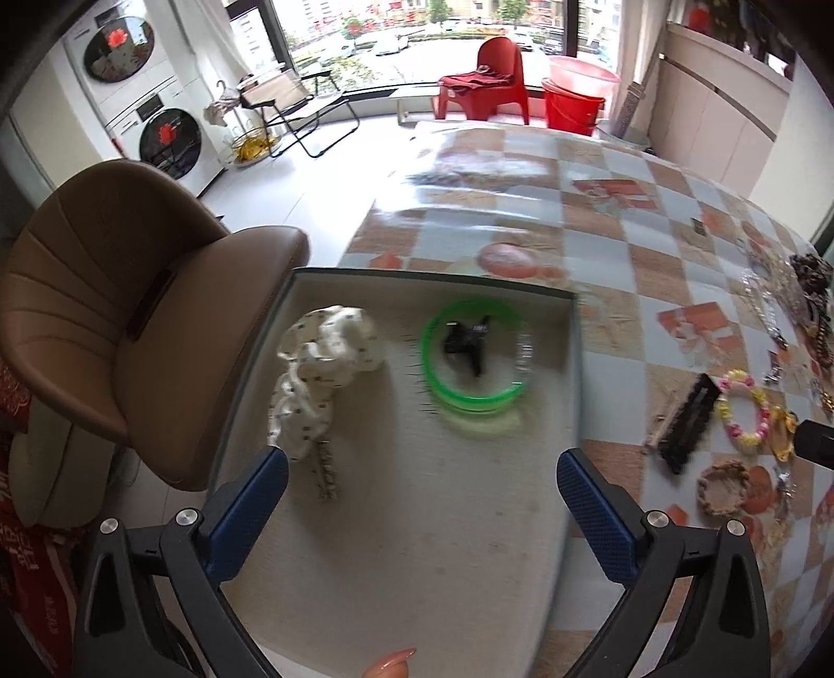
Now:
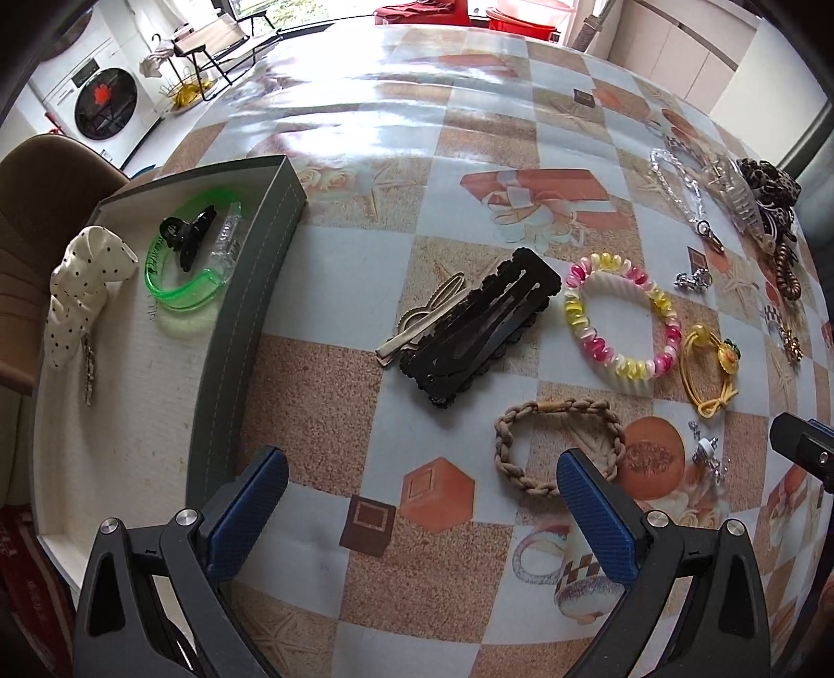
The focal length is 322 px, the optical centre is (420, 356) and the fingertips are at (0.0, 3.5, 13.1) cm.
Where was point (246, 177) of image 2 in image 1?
[528, 299]
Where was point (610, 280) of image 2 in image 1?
[736, 386]
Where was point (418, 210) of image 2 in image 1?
[642, 343]
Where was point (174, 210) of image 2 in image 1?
[433, 309]
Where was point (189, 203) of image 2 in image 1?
[454, 306]
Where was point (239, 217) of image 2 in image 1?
[532, 336]
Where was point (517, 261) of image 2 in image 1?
[701, 382]
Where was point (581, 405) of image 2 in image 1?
[731, 464]
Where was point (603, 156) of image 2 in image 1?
[720, 286]
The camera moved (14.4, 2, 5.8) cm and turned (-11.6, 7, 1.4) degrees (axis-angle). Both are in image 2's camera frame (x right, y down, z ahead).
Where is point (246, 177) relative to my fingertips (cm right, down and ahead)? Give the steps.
In image 1: (528, 299)
Lens distortion: too large to triangulate
Depth ≈ 14.1 cm
Right of the camera ≈ -9.8 cm
Down from the camera ≈ -10.1 cm
From the fingertips = (right, down, depth) − fingertips = (-9.8, -10.1, 14.1) − (0.0, 3.5, 13.1) = (-9.8, -13.6, 1.0) cm
Between the fingers? no
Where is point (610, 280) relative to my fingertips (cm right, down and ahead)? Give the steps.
In image 1: (736, 386)
Lens distortion: too large to triangulate
Depth ≈ 14.4 cm
Right of the camera ≈ 9.9 cm
Down from the camera ≈ -4.0 cm
From the fingertips = (right, down, depth) − fingertips = (9.9, -4.0, 14.4) − (0.0, 3.5, 13.1) = (9.9, -7.5, 1.3) cm
Between the fingers? no
